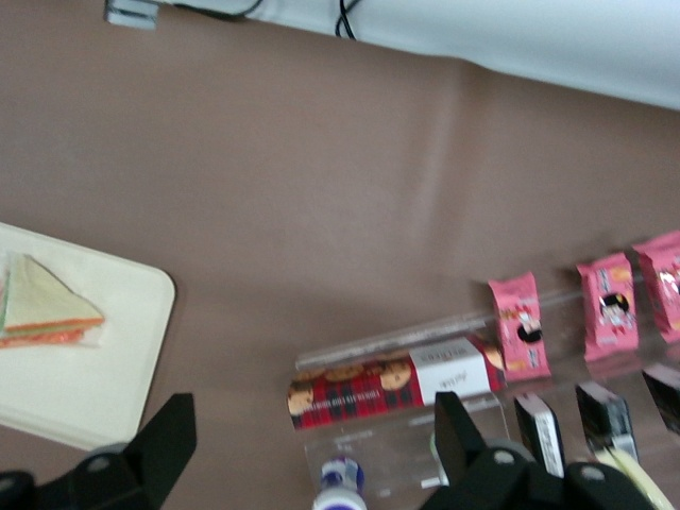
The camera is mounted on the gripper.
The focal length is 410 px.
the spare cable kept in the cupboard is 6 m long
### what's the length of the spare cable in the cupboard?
the spare cable is 6 m long.

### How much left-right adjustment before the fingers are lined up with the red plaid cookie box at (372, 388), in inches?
Right by 1.5 inches.

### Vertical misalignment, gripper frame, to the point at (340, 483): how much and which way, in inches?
Down by 8.4 inches.

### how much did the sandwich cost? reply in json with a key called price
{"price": "can't tell from the photo"}

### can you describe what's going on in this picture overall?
a black gripper is reaching over a brown surface with food on it. a sandwich sits on a white tray at the left, and a clear rack at the right holds pink snack packets, a red plaid cookie package and some dark little packages. there's a white edge with black cables along the top.

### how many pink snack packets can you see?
three packets

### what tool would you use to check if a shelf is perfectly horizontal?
a spirit level

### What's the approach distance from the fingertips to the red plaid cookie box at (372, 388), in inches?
10.8 inches.

